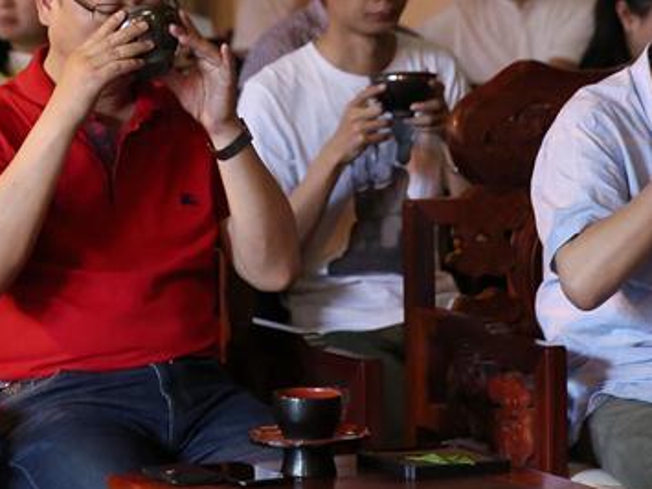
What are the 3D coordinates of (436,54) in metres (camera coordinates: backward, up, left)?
(-6.21, 0.29, -0.17)

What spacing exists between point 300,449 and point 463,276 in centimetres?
218

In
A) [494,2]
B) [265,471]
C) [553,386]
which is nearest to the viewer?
[265,471]

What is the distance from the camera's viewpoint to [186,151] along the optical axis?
15.9 ft

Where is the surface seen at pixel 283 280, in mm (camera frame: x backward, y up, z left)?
(-4788, -42, 49)

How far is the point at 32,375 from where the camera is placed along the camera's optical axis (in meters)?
4.67

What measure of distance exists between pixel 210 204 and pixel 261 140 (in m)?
0.98

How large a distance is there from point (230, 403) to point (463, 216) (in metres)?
0.87

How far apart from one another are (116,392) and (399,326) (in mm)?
1163

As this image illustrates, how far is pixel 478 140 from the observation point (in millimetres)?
5451

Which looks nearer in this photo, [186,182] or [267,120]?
[186,182]

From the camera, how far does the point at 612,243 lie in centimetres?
474

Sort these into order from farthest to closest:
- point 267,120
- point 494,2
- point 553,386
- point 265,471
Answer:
point 494,2 > point 267,120 > point 553,386 > point 265,471

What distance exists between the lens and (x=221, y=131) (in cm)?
464

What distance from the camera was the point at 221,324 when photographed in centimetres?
523

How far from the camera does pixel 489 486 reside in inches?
154

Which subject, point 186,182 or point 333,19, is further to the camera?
point 333,19

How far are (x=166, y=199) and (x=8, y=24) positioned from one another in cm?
248

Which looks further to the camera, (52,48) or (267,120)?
(267,120)

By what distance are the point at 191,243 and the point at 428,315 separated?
1.99ft

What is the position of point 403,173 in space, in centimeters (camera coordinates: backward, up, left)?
(-589, 10, -11)

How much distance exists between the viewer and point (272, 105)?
5.87 meters

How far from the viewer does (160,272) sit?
4.71 metres
